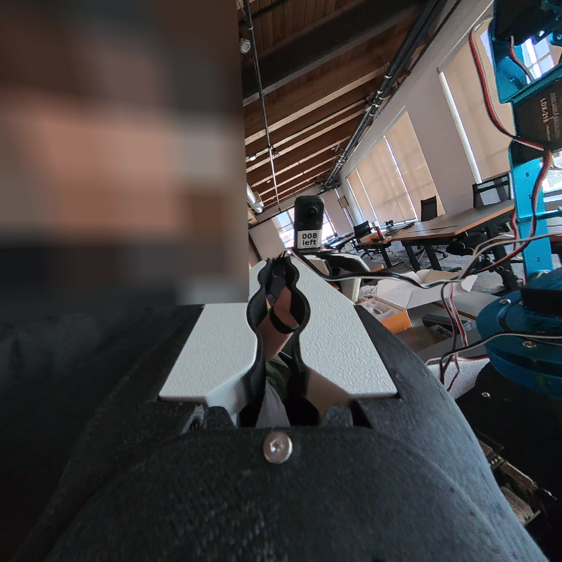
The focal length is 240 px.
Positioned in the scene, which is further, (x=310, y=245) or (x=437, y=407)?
(x=310, y=245)

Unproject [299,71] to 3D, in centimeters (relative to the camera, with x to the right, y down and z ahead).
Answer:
(22.2, -251.1, 288.4)

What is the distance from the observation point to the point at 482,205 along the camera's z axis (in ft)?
8.511

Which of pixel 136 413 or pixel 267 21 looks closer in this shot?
pixel 136 413

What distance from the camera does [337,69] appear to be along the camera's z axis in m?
3.763

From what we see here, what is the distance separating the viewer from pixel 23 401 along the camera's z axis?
204 millimetres

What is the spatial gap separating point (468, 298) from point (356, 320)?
4.230ft

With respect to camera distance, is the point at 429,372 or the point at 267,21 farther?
the point at 267,21

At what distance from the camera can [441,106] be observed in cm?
402.6

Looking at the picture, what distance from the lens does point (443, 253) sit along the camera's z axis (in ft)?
13.251

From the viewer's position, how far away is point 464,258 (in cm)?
351.9

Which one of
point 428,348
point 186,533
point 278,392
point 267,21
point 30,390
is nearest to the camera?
point 186,533

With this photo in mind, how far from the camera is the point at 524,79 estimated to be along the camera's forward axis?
182 mm

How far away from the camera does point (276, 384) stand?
119.9 centimetres

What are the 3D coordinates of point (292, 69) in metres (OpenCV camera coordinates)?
(0.146, -2.507, 2.852)

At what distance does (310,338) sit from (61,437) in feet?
0.819

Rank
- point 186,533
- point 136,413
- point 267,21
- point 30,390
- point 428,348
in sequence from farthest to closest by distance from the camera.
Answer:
point 267,21, point 428,348, point 30,390, point 136,413, point 186,533

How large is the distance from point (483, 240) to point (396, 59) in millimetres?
3013

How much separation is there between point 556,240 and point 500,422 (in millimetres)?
1825

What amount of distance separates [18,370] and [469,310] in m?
1.281

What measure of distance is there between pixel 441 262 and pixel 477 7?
3.185 meters

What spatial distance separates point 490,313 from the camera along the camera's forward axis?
211 millimetres

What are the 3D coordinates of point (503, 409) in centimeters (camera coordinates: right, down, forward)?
(18.6, 10.7, 19.8)
